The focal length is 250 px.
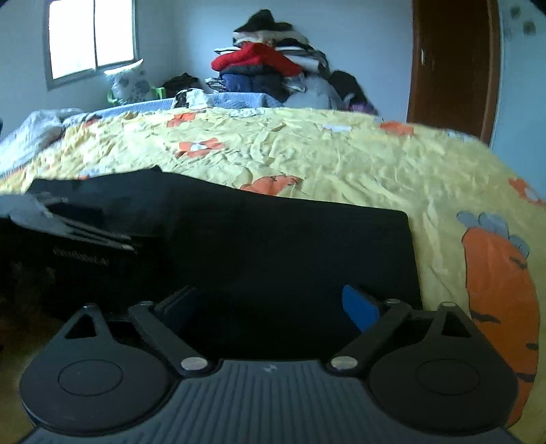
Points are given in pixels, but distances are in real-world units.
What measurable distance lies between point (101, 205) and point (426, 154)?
0.48 metres

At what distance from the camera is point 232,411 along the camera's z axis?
41 millimetres

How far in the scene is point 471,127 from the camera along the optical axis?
163.3 cm

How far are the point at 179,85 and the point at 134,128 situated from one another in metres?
2.25

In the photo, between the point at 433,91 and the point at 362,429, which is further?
the point at 433,91

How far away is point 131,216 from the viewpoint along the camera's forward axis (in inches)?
8.96

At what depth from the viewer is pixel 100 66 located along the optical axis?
5.364 ft

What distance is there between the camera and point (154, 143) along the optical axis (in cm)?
47.0

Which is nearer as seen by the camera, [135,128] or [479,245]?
[479,245]

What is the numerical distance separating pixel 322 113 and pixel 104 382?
677 millimetres

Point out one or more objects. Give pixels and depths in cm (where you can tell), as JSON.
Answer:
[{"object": "pillow", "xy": [127, 85], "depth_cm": 178.7}, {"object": "blue quilt", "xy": [238, 99], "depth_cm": 101.8}, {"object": "window", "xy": [90, 34]}]

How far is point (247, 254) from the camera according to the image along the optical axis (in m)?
0.18

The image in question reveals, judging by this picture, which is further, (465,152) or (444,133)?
(444,133)

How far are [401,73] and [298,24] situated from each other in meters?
1.06

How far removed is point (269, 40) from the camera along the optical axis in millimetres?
1625

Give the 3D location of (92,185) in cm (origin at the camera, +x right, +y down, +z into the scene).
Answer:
(-24.8, -6.1, 28.6)

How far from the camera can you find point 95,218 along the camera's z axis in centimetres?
21.5

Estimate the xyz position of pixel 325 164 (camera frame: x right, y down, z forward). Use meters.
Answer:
(0.072, -0.088, 0.328)
